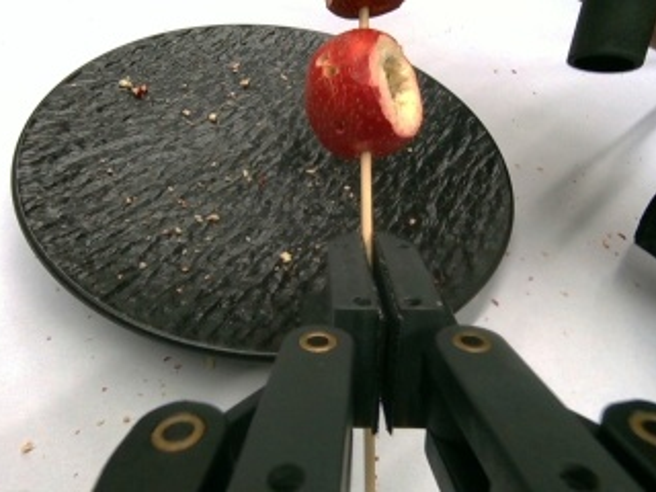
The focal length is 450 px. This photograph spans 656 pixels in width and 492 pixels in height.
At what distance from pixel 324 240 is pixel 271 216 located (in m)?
0.025

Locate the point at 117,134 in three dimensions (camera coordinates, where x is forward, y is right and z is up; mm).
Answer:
(196, -93, 50)

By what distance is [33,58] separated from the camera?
0.244 meters

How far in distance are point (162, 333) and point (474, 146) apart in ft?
0.544

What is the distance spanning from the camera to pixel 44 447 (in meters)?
0.128

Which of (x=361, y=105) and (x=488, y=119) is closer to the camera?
(x=361, y=105)

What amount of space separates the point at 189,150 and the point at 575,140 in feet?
0.739

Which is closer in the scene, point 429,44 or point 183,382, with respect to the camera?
point 183,382

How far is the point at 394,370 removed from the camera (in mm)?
78

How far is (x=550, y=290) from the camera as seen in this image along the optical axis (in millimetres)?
193

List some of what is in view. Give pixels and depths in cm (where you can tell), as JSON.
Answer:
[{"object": "thin wooden skewer", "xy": [363, 193]}, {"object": "crumb-strewn black plate", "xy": [142, 206], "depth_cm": 17.4}, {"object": "red cored fruit", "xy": [359, 95], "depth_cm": 9.5}]

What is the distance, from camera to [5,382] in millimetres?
137

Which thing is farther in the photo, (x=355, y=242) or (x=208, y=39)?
(x=208, y=39)

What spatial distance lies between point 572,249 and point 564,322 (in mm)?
45

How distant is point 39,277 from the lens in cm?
16.1

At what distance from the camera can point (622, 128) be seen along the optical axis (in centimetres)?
28.8

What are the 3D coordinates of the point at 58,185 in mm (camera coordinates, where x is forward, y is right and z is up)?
(166, -102, 23)

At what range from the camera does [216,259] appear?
0.164 meters
